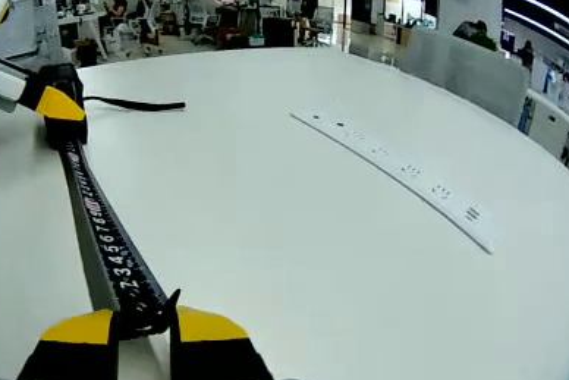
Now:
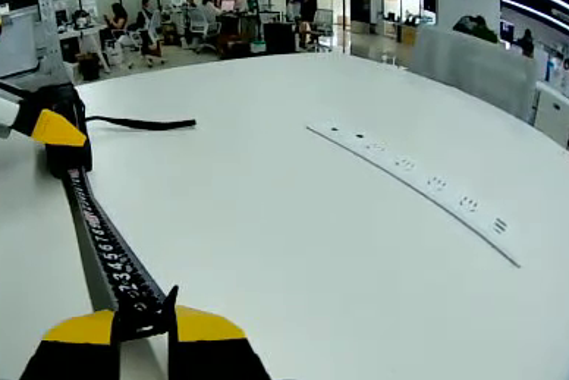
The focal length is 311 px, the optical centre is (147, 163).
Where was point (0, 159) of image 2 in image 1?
[1, 134]
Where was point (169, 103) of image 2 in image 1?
[165, 88]
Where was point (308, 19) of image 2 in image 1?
[308, 16]
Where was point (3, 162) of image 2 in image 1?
[4, 137]
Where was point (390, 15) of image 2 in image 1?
[391, 17]
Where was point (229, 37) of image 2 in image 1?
[228, 29]
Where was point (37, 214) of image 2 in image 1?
[35, 185]
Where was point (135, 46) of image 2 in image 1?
[134, 34]
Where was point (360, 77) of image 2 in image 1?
[356, 74]
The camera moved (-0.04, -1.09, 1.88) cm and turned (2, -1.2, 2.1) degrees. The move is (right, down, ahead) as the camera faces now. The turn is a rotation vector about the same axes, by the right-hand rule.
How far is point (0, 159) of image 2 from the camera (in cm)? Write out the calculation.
In image 1: (1, 134)
Lens distortion: too large to triangulate
Estimated depth ≈ 36.6 cm
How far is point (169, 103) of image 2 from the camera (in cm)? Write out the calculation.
In image 1: (165, 88)
Lens distortion: small
Corrected for the turn = (165, 88) rotated by (-2, 1.2, -2.1) degrees = (169, 99)
Shift in y = 99 − 103 = -4 px, too small to triangulate
Estimated depth ≈ 47.2 cm
